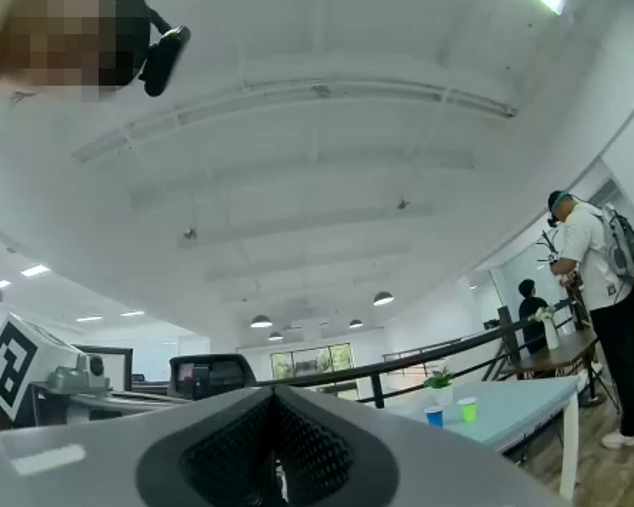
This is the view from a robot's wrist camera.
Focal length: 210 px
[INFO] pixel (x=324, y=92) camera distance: 80.6 in
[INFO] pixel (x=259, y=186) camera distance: 126.7 in
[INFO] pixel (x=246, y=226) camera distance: 159.4 in
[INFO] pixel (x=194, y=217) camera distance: 133.5 in
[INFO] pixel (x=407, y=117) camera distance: 105.8 in
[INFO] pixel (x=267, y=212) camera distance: 152.2 in
